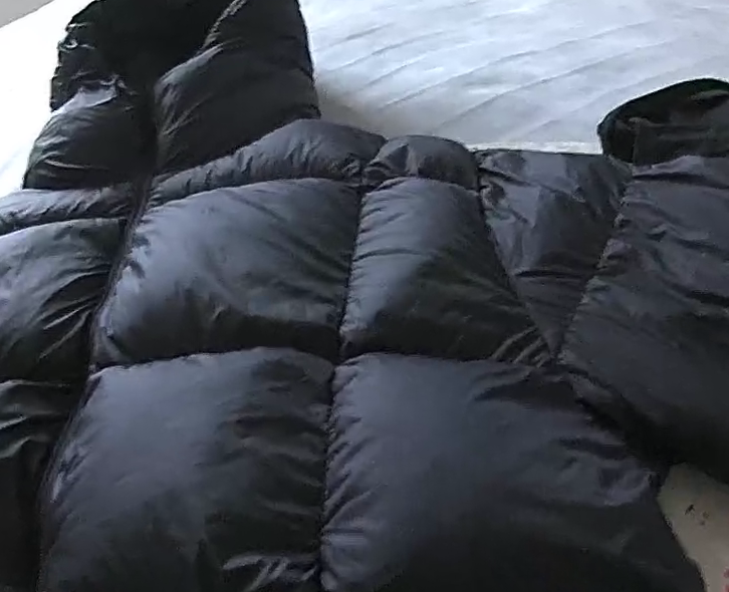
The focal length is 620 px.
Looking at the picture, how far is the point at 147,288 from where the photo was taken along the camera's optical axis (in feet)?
1.084

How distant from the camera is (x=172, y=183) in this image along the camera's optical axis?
1.383ft

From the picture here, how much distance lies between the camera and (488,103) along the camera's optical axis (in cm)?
55.6

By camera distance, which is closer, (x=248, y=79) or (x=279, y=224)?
(x=279, y=224)

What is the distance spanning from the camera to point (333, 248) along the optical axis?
0.338m

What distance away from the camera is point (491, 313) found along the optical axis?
0.293m

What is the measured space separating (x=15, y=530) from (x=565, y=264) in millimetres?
309

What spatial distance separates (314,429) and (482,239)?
0.145 meters

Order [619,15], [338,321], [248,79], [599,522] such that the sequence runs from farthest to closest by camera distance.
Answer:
[619,15] > [248,79] > [338,321] > [599,522]

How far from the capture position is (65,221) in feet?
1.343

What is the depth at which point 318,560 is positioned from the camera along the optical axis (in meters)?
0.208

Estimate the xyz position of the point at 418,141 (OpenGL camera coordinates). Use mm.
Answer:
(35, 105, -406)

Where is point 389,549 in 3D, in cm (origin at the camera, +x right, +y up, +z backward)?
(0.8, -8.7, -19.9)

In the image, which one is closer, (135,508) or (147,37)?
(135,508)

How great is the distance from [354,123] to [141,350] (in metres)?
0.318

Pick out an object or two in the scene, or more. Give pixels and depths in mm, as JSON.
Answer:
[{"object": "big black puffer jacket", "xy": [220, 427], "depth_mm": 247}, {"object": "bed", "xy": [531, 26], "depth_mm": 704}]

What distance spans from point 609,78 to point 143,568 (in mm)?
623

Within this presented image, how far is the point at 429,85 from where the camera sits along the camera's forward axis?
58.8cm
